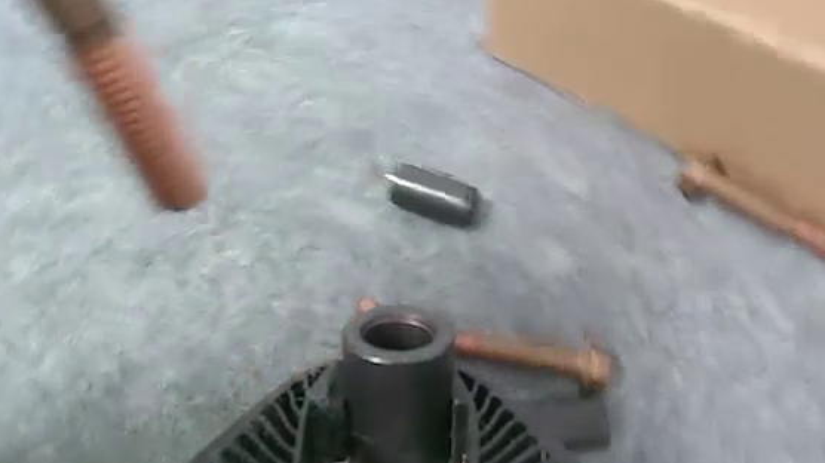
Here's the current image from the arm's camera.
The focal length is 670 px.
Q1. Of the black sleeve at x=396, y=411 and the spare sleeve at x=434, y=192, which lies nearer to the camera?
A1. the black sleeve

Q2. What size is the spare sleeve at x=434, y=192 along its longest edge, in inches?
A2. 1.6 in

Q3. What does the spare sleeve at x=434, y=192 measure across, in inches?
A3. 0.8 in

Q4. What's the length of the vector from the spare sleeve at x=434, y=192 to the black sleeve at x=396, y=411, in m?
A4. 0.164 m

